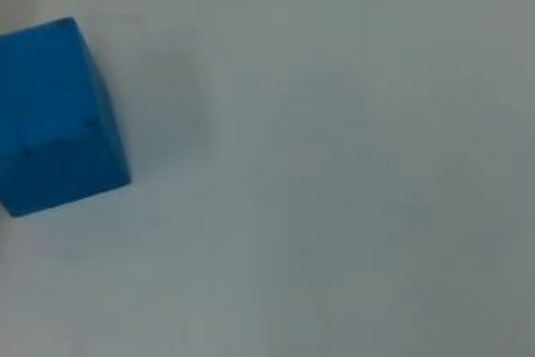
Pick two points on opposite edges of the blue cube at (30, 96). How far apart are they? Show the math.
Actual span ≈ 6.7 cm
Edge pixels: (13, 34), (59, 204)
Span in pixels = √((59 - 13)² + (204 - 34)²) = 176 px
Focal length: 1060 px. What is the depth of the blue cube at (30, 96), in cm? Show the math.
Distance = focal length · actual span / span in pixels = 1060 · 6.7 / 176 = 40.4 cm
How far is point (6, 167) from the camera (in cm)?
39.2
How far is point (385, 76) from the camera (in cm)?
44.7
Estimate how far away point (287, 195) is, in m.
0.43
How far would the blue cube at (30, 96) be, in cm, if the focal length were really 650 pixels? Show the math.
Distance = focal length · actual span / span in pixels = 650 · 6.7 / 176 = 24.7 cm
